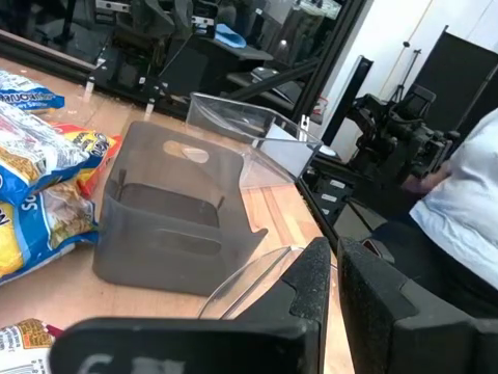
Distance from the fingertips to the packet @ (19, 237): 0.227 m.
